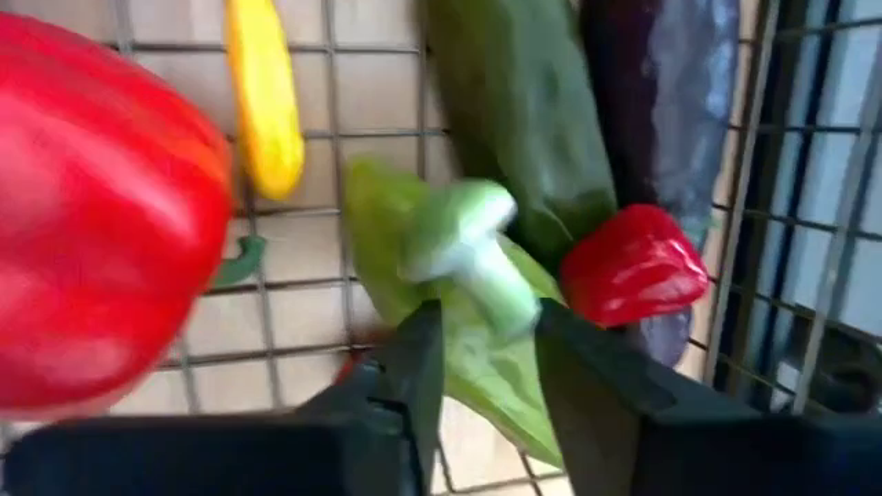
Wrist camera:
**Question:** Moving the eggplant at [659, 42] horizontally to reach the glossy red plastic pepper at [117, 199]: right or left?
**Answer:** left

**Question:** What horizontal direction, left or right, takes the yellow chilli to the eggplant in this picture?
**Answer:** right

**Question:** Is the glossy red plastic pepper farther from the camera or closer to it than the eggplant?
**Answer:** closer

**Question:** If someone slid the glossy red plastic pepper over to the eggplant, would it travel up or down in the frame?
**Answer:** up

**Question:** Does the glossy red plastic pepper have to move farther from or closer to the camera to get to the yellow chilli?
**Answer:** farther

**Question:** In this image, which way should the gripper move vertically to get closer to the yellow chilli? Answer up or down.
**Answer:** up

